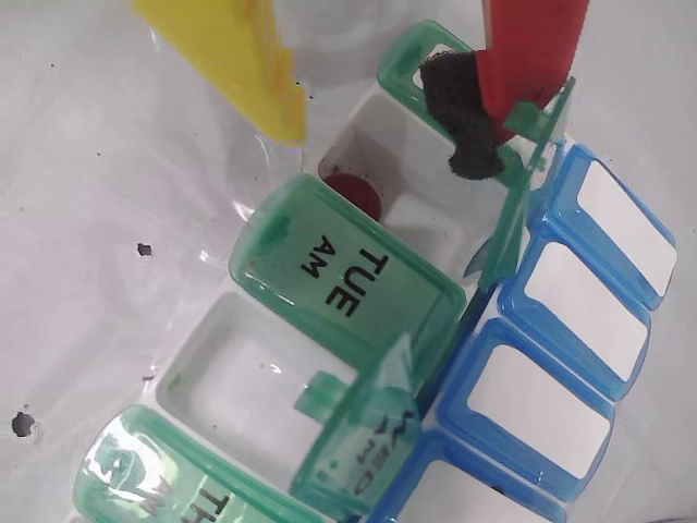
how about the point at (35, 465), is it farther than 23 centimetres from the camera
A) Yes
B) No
B
